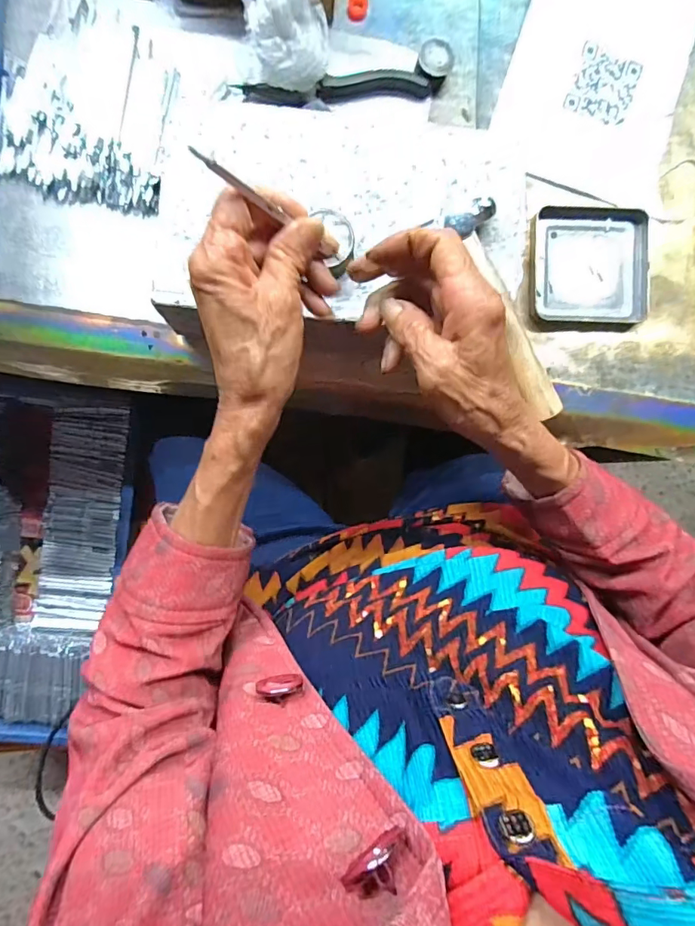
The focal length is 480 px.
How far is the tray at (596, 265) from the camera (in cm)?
40.3
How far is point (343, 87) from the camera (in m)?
0.385
